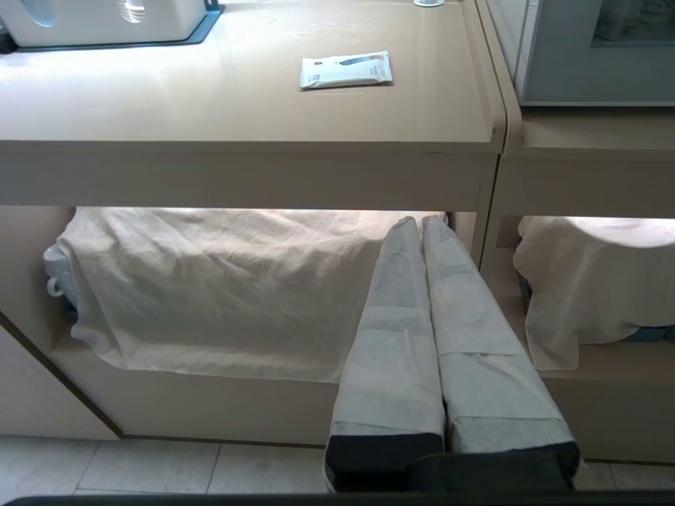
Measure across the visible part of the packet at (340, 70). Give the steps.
Physical size: about 12.1 cm
Endpoints: (300, 74), (390, 66)
Size in the image = sqrt((390 - 300)^2 + (74 - 66)^2) = 90 px
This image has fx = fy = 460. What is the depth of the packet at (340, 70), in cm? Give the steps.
Distance = focal length * physical size / size in the image = 460 * 12.1 / 90 = 61.8 cm
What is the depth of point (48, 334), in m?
0.893
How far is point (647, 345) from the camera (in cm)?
86.6
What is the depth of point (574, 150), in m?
0.483
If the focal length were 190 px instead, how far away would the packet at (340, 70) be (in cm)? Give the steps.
Distance = focal length * physical size / size in the image = 190 * 12.1 / 90 = 25.5 cm
